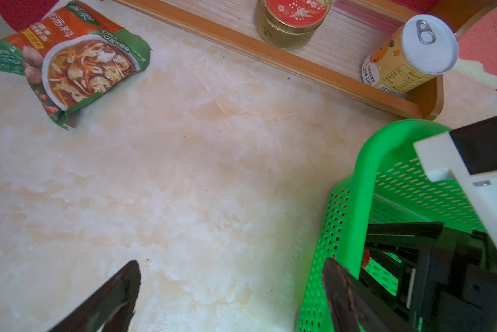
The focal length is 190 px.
How far does the camera sit from the soup packet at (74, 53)?
Close to 0.217 metres.
What's the straight-line gap from fingertip to the container at (288, 21)?
Around 0.276 metres, I'd say.
What up/down adjustment of the end effector, in its own frame, centers it on the soup packet?
Should be 0.097 metres up.
